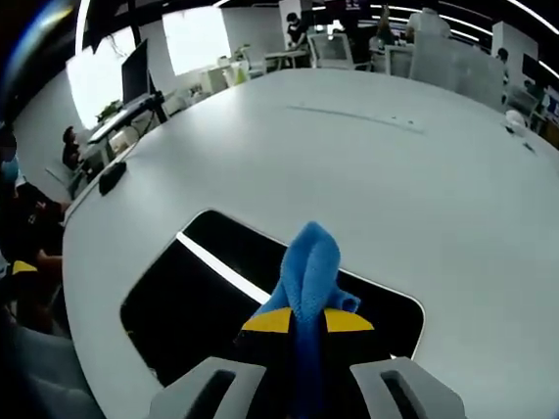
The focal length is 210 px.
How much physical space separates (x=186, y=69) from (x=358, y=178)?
5.129m

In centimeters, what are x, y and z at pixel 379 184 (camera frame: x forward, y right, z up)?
(20.1, 10.6, 2.7)

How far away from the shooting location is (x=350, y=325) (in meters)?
0.079

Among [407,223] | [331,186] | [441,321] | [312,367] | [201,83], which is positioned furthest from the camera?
[201,83]

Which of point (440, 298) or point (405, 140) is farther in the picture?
point (405, 140)

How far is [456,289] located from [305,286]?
12.4cm

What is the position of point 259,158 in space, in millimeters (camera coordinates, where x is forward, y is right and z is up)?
(276, -27, 70)

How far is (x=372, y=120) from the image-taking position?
0.319 m

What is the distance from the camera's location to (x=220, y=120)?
1.418 ft

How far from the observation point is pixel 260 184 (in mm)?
234

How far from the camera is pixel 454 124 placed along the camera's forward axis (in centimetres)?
29.6

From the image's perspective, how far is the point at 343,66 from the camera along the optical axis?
61.23 inches

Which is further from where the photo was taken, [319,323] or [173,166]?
[173,166]

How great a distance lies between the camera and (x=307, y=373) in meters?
0.072

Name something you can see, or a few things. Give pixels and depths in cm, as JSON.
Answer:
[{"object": "cleaning cloth", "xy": [309, 266], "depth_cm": 11.3}]

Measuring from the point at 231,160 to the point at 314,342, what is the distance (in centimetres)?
25.9

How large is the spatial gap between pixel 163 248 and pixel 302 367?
0.600 ft

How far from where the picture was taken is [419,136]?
0.265 meters
